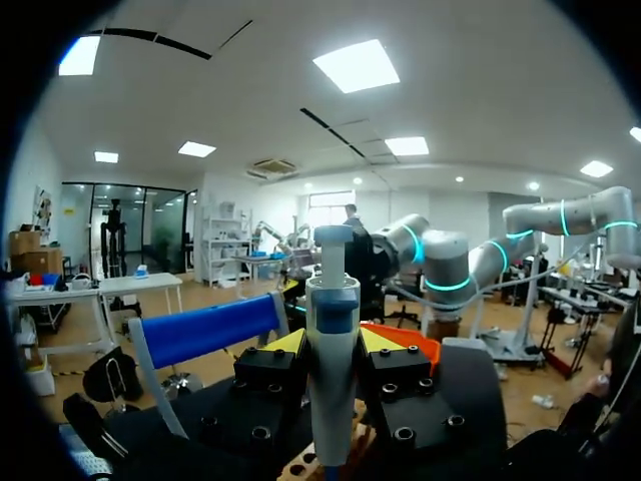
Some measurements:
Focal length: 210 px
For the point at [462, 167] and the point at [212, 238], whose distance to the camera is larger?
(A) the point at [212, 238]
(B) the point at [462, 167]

(A)

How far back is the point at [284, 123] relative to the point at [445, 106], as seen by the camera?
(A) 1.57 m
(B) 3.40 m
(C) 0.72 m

(C)

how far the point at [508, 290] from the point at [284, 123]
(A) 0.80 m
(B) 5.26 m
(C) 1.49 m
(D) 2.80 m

(B)

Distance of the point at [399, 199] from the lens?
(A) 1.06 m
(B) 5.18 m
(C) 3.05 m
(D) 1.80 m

(B)

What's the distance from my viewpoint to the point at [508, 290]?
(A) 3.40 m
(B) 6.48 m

(A)

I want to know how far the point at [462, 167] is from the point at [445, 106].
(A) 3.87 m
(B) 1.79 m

(B)

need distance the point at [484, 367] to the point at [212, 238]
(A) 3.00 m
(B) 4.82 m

(B)

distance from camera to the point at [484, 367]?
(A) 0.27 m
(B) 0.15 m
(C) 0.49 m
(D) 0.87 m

(C)

